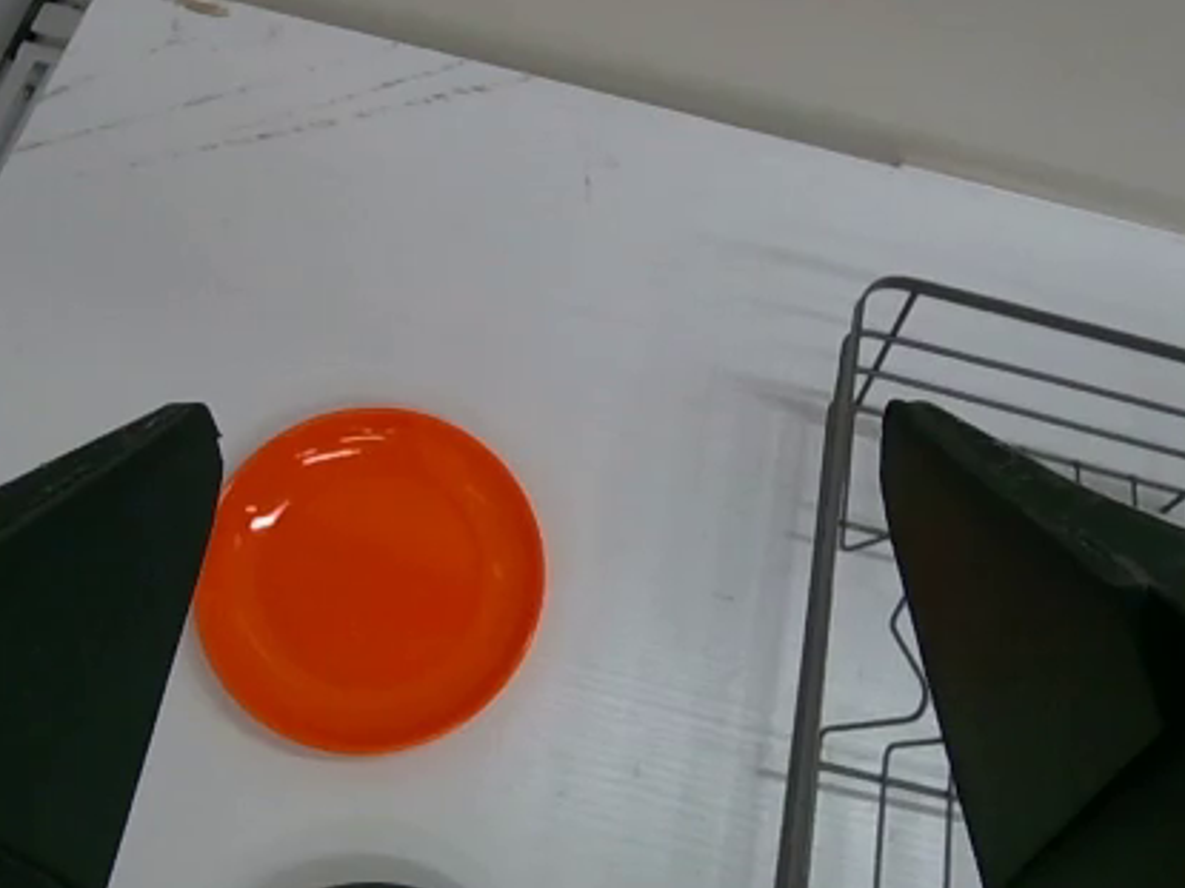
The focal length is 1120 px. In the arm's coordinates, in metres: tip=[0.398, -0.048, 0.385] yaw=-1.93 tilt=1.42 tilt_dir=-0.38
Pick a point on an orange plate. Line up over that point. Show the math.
Orange plate: at (369, 595)
Going straight down, the gripper lands at: (420, 786)
Offset right in the picture ≈ -0.028 m
Offset up in the picture ≈ 0.078 m
Picture right, in the arm's axes = (cos(yaw), sin(yaw)) = (cos(-1.93), sin(-1.93)) = (-0.352, -0.936)
Picture up, in the arm's axes = (-sin(yaw), cos(yaw)) = (0.936, -0.352)
Move = offset right × picture right + offset up × picture up = -0.028 × (-0.352, -0.936) + 0.078 × (0.936, -0.352) = (0.083, -0.001) m
Target = tip + move = (0.398, -0.048) + (0.083, -0.001) = (0.481, -0.049) m
Length of the move = √(0.083² + (-0.001)²) = 0.083 m
Lined up before moving (within 0.02 m)? 0.083 ≥ 0.02, so no
